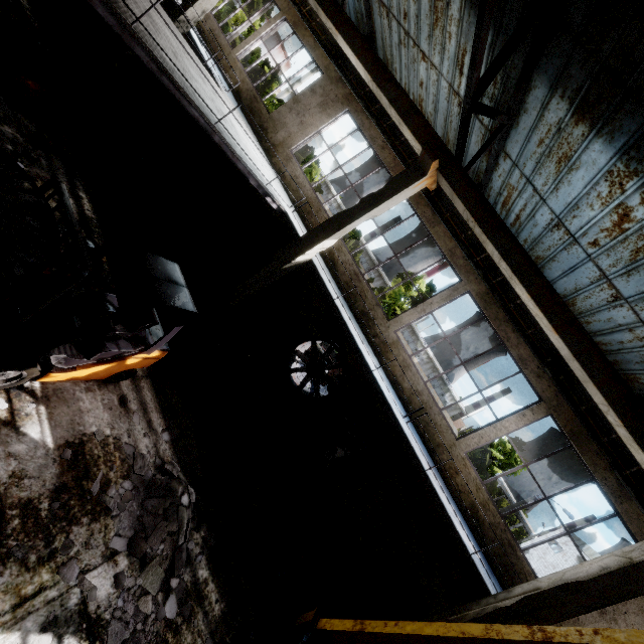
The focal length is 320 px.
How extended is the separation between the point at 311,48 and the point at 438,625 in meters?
18.1

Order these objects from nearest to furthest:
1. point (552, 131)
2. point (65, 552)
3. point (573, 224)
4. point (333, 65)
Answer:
point (65, 552) < point (552, 131) < point (573, 224) < point (333, 65)

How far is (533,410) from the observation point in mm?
9055

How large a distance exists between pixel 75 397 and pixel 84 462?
107cm

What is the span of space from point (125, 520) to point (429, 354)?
50300 millimetres

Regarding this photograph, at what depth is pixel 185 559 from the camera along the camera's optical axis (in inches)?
215

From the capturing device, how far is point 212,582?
583 cm

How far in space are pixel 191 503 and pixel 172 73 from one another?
7384 millimetres

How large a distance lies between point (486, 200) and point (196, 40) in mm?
12261

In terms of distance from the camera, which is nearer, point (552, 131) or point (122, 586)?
point (122, 586)

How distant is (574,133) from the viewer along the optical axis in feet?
19.3

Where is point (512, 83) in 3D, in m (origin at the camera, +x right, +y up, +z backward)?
(3.91, 4.90, -6.60)

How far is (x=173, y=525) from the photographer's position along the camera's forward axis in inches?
211

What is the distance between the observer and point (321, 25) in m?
12.9

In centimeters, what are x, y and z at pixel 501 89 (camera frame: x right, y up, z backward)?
(390, 505, -698)

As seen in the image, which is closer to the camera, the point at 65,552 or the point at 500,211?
the point at 65,552

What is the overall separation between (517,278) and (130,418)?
8.29 metres

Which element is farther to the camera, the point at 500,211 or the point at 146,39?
the point at 500,211

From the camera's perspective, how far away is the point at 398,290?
26719mm

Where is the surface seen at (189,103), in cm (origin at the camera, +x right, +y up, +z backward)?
(-230, 380, -559)

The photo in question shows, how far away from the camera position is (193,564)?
568 cm

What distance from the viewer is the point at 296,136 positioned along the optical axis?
12.6m

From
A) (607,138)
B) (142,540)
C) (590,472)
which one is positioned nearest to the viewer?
(142,540)
